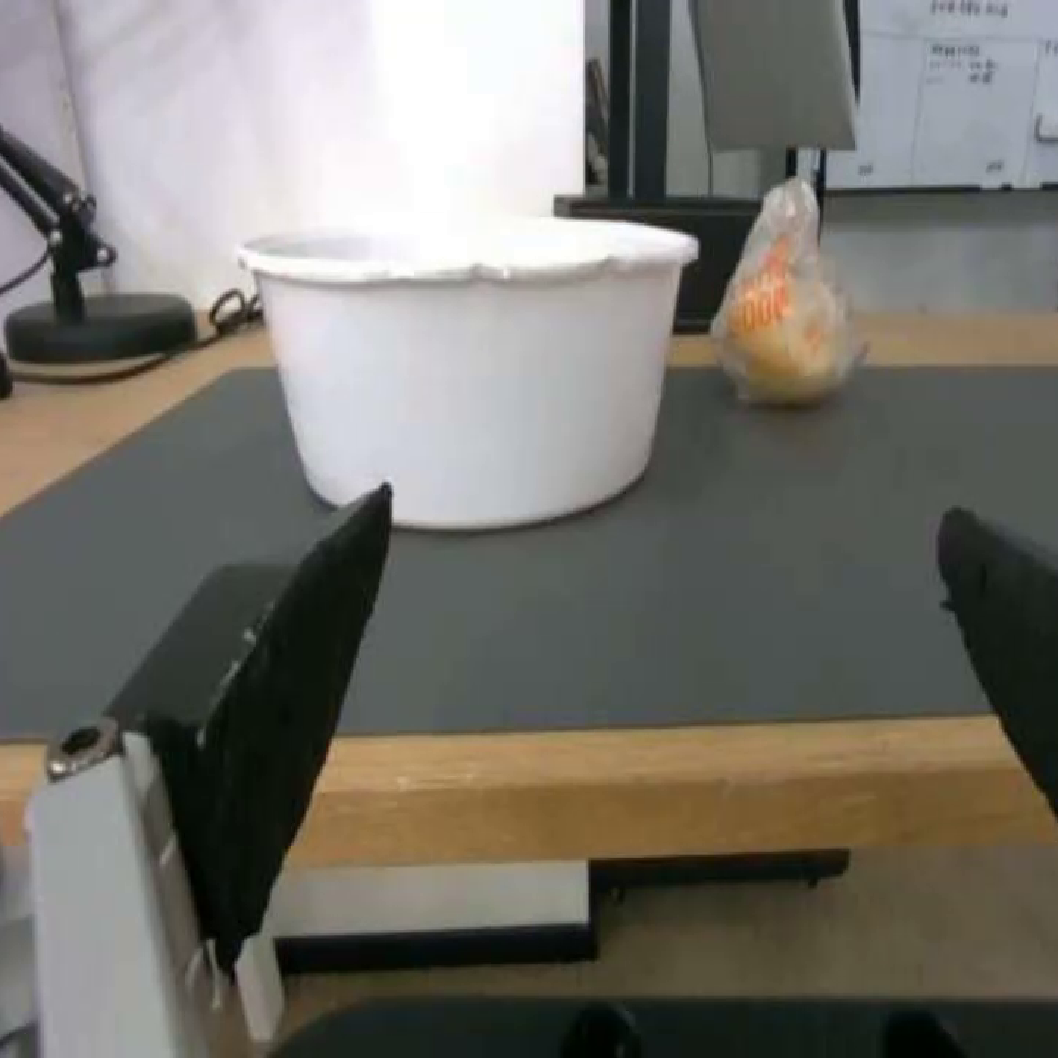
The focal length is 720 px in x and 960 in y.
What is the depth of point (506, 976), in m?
1.12
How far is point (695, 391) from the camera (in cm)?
53.3
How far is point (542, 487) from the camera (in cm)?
33.2
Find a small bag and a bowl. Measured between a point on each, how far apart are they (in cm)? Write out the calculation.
Small bag: pixel (785, 303), depth ≈ 45.7 cm
Bowl: pixel (469, 369), depth ≈ 29.9 cm
Gap in the image plane ≈ 18.1 cm
Depth gap = 45.7 − 29.9 = 15.8 cm
Total distance = √(gap in the image plane² + depth gap²) = √(18.1² + 15.8²) = 24.0 cm
